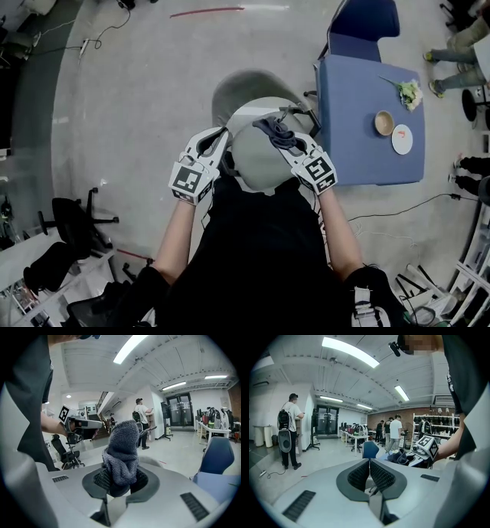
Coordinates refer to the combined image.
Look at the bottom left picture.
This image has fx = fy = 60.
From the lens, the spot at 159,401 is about 2.76 m away.
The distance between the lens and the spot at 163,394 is 3.25 m.
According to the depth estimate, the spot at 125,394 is 3.44 m from the camera.
